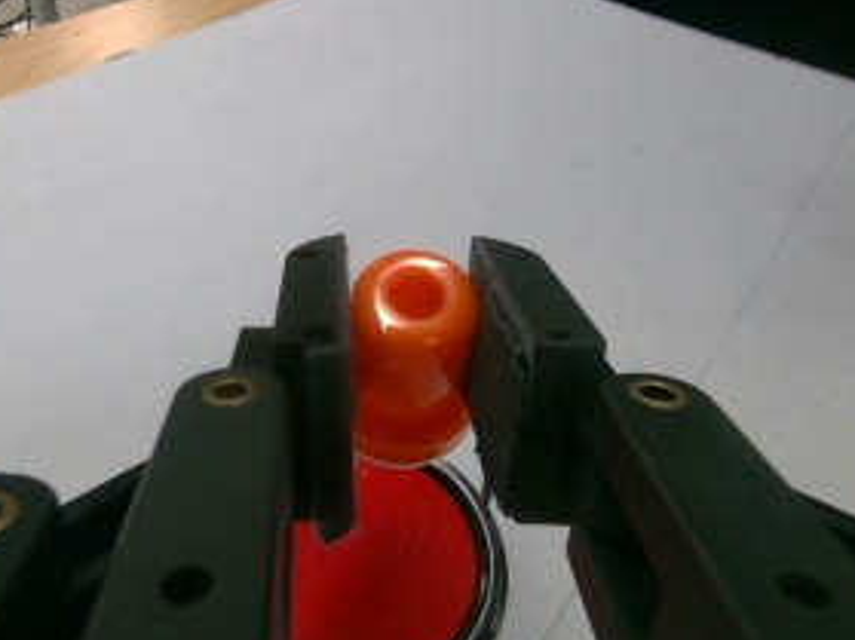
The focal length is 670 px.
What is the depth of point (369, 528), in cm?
15.3
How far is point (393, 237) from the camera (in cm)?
24.4
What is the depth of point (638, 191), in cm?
27.8
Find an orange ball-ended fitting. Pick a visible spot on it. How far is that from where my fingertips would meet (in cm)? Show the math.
Where the fingertips would meet: at (391, 329), depth ~ 10.8 cm
Orange ball-ended fitting: at (412, 292), depth ~ 10.1 cm
Forward = object depth - fingertip depth = 10.1 - 10.8 = -0.7 cm
Right of the fingertips ~ 0.3 cm
Down from the fingertips ~ -0.5 cm
Straight-line distance = sqrt(forward**2 + right**2 + down**2) = sqrt((-0.7)**2 + 0.3**2 + (-0.5)**2) = 0.9 cm
